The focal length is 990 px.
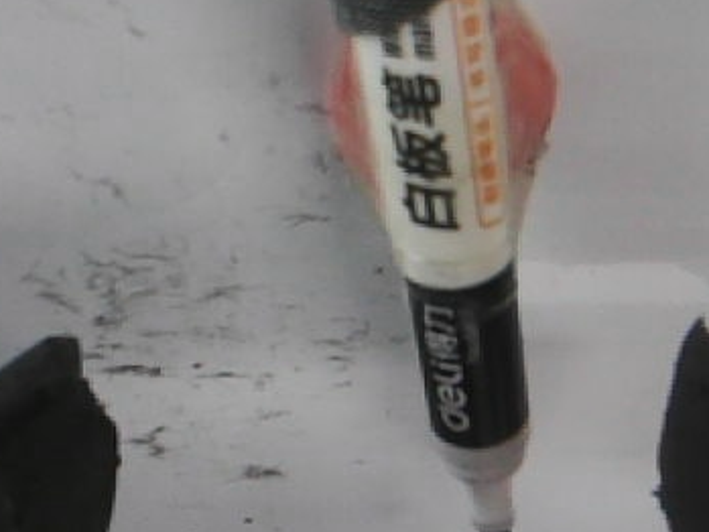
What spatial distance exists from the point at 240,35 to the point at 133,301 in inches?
1.88

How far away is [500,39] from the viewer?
0.112 m

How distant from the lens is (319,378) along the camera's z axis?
0.166m

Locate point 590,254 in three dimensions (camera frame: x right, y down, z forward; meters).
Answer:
(0.036, -0.002, 0.152)

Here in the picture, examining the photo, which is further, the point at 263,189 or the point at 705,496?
the point at 263,189

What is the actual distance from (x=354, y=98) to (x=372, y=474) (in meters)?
0.083

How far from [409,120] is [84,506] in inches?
2.15

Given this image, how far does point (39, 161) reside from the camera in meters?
0.139

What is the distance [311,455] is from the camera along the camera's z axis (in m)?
0.176

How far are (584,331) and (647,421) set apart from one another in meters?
0.024

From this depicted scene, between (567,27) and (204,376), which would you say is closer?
(567,27)

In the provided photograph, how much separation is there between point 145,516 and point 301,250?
6.4 cm

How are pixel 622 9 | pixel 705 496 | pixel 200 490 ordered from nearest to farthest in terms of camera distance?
pixel 705 496, pixel 622 9, pixel 200 490

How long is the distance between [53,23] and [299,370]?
6.7cm

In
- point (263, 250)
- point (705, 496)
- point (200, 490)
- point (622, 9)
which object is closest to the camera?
point (705, 496)

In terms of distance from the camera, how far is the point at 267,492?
7.14 inches

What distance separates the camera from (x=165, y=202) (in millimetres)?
144

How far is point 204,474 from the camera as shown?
178mm

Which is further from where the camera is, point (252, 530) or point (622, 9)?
point (252, 530)

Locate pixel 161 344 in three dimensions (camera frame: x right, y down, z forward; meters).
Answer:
(-0.030, 0.012, 0.160)

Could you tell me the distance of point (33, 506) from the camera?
0.099m

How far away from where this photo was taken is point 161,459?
175 mm

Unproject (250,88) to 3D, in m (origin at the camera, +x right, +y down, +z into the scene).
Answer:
(-0.014, -0.024, 0.133)
